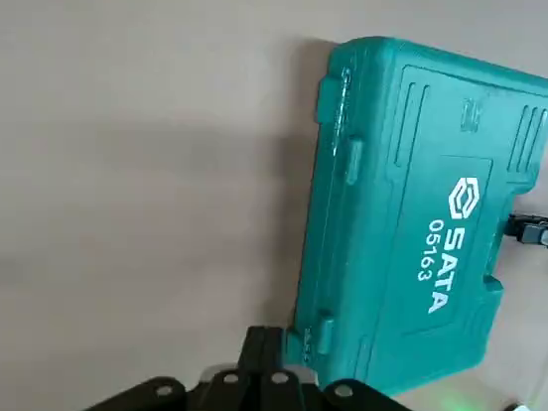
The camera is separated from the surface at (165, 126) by 28 cm.
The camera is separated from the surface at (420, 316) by 36 cm.
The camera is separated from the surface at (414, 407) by 57 cm.
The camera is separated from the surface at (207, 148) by 30 cm.
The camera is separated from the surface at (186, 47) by 27 cm.
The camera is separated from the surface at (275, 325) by 38 cm.
